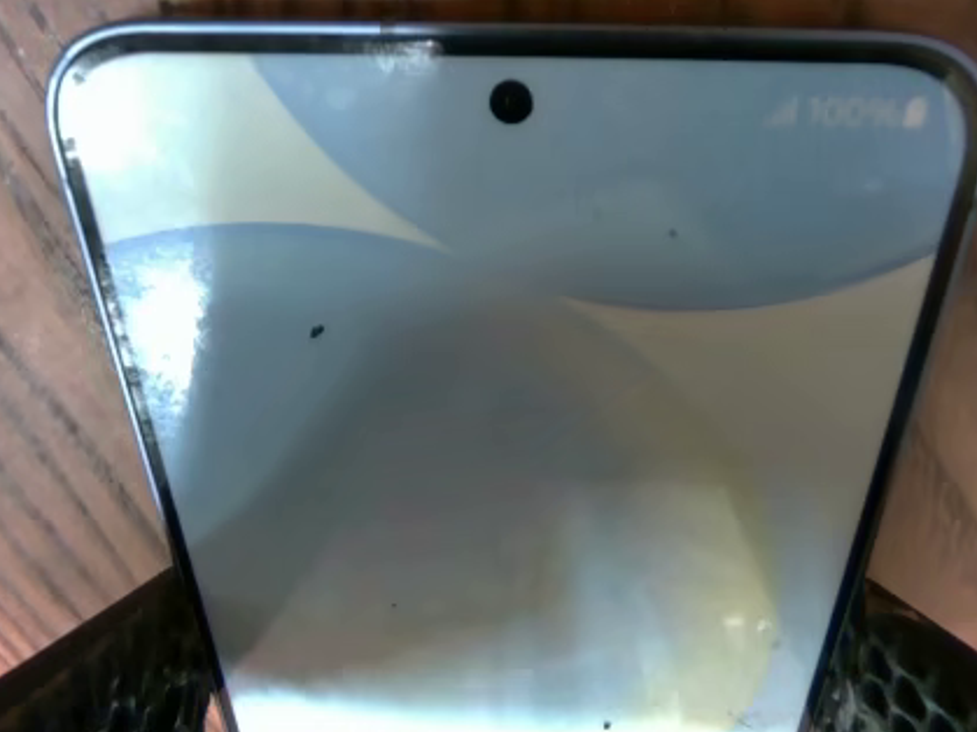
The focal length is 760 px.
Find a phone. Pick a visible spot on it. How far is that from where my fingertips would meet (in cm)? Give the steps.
Where the fingertips would meet: at (523, 611), depth ~ 9.5 cm
Phone: at (521, 271), depth ~ 6.6 cm
Ahead = object depth - fingertip depth = 6.6 - 9.5 = -2.9 cm
Right of the fingertips ~ 0.0 cm
Down from the fingertips ~ -4.0 cm
Total distance = sqrt(ahead**2 + right**2 + down**2) = sqrt((-2.9)**2 + 0.0**2 + (-4.0)**2) = 4.9 cm
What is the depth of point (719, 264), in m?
0.07
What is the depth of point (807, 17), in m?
0.07
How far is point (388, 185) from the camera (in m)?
0.06
